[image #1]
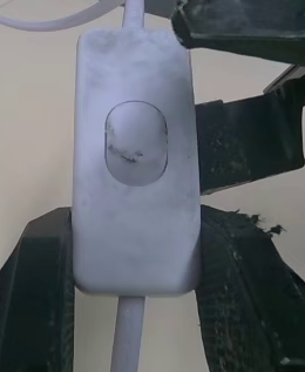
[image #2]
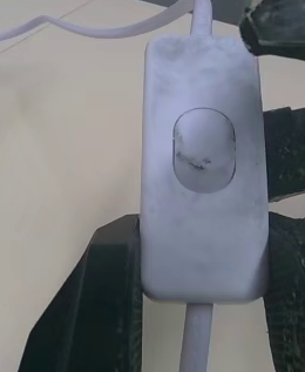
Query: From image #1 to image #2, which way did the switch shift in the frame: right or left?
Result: right
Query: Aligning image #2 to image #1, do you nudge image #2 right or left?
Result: left
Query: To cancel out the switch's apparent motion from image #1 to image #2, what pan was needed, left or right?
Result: right
